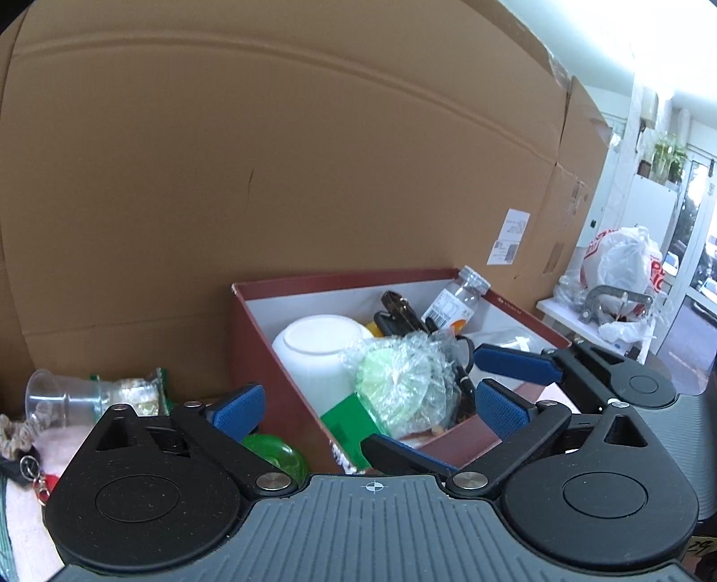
Question: Say the depth of the spot at (139, 394). Don't use digits.
Answer: ten inches

Question: Report the depth value at the red-brown box at (269, 358). Don't use digits.
Answer: eight inches

Question: Find the depth of the green packet at (347, 421). Don't use digits.
Answer: eight inches

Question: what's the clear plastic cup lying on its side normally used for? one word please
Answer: drinking

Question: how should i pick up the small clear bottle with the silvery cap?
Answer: grip it gently around its body and lift it slowly so it doesn't slip or crack.

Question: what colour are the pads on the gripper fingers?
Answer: dark blue

